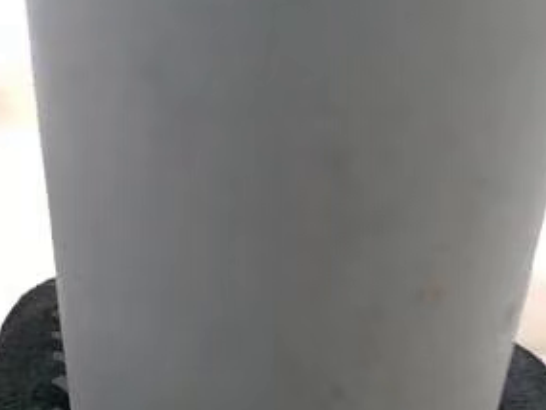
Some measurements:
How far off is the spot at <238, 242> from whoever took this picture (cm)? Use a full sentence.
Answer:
Relative to the camera, the spot at <238, 242> sits at a depth of 4.9 centimetres.
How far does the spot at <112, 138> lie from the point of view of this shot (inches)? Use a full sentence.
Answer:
Along the camera's viewing axis, the spot at <112, 138> is 1.9 inches out.
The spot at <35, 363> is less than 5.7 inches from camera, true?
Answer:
Yes.
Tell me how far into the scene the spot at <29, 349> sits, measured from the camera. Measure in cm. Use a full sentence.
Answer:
The distance between the lens and the spot at <29, 349> is 7.0 centimetres.
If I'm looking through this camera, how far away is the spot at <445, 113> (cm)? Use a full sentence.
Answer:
The spot at <445, 113> lies at roughly 4.9 centimetres from the camera.
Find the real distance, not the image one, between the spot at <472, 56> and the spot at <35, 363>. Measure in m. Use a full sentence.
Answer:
Taking depth into account, the spot at <472, 56> and the spot at <35, 363> are 0.044 metres apart.
